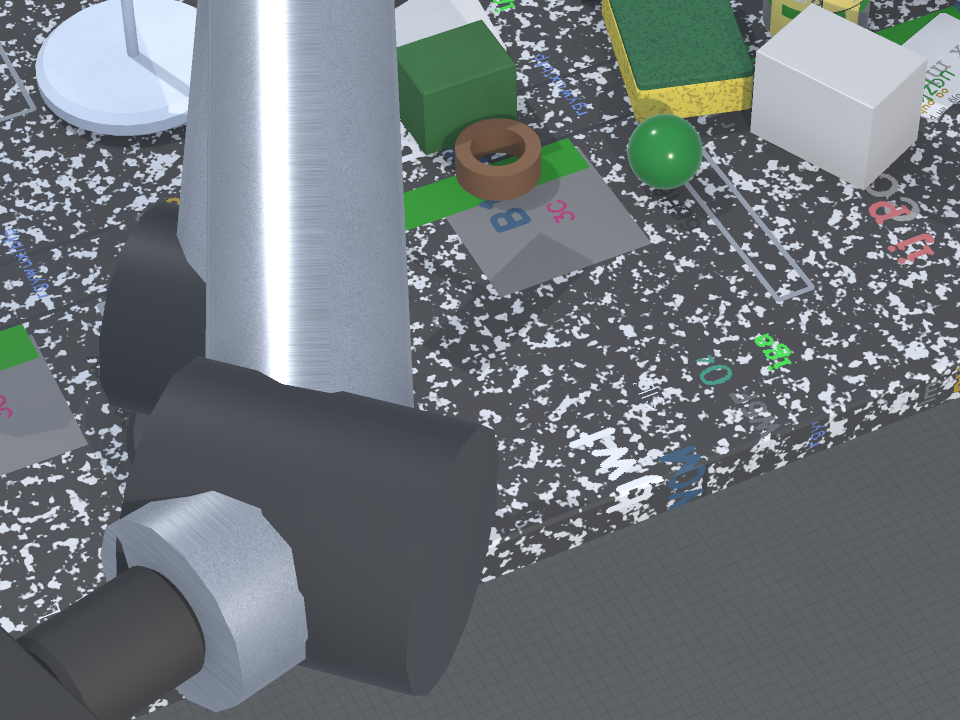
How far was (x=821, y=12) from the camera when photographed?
61.52 inches

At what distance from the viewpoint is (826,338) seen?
4.830 feet

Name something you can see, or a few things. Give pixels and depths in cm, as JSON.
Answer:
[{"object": "ball", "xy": [665, 151], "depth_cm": 152.4}]

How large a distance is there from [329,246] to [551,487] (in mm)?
364

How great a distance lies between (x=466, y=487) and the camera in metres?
1.018

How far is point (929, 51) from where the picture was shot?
1.633 metres

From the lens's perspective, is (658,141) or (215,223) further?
(658,141)

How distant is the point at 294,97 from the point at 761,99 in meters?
0.508

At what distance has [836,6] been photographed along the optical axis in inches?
63.09

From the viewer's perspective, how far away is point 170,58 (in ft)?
5.297

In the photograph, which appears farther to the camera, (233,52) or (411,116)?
(411,116)

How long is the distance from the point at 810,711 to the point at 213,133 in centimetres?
109.3

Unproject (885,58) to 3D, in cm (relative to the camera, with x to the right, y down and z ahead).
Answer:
(23.0, -17.1, 153.4)

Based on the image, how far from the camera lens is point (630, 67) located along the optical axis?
5.220 feet

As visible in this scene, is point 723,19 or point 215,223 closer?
point 215,223

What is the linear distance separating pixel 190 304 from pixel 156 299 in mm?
17

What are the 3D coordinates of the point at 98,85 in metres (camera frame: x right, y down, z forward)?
(-0.225, -0.162, 1.599)

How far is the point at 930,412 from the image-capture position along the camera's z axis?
7.568 feet
